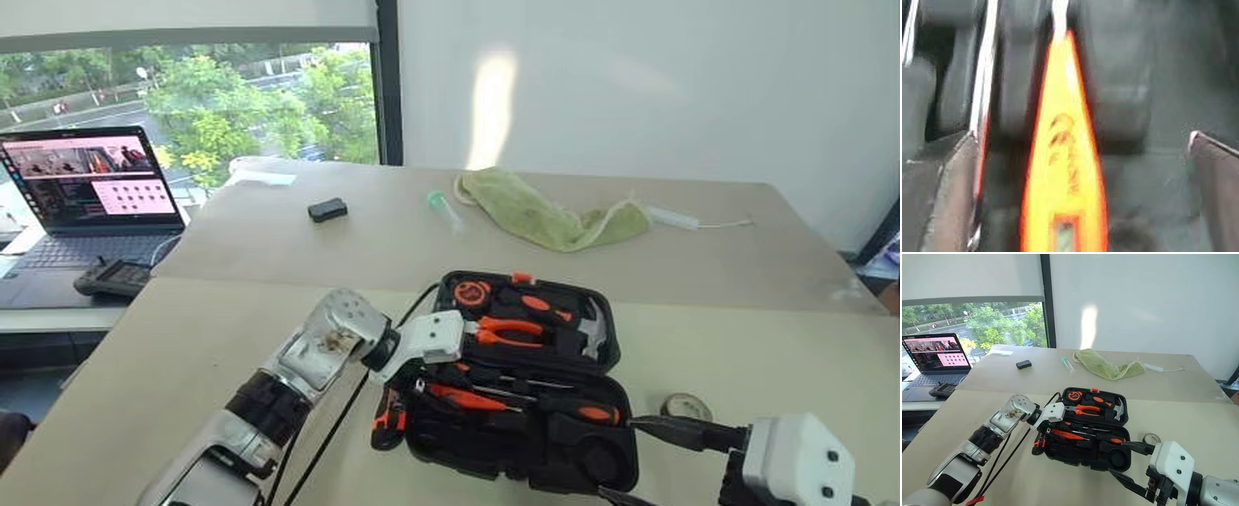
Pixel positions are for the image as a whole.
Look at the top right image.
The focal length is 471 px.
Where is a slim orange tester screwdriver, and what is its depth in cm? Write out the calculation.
Location: (1066, 193)
Edge pixels: (1024, 186), (1103, 186)
Size in the image = 1103 − 1024 = 79 px
True size ≈ 1.8 cm
Distance from the camera = focal length × true size / size in the image = 471 × 1.8 / 79 = 10.7 cm
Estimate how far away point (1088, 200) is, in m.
0.103
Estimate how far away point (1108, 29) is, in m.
0.134
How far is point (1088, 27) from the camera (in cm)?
13.4
